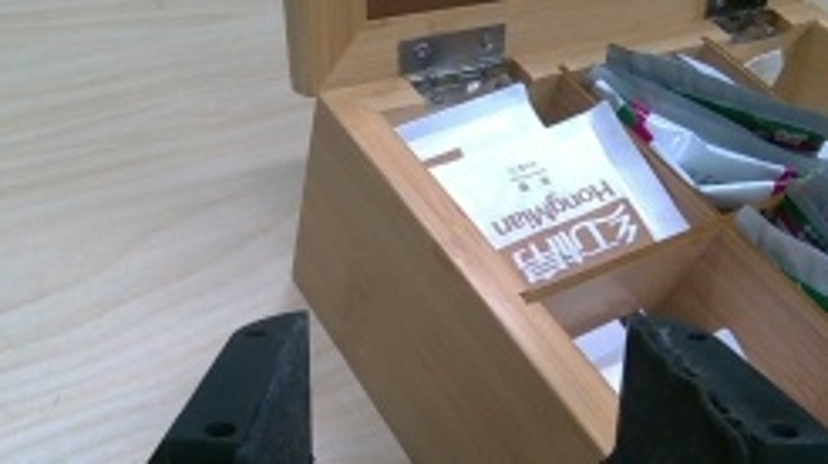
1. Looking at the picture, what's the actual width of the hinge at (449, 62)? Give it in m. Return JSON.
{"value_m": 0.019}
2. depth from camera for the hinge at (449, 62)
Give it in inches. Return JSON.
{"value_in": 8.3}
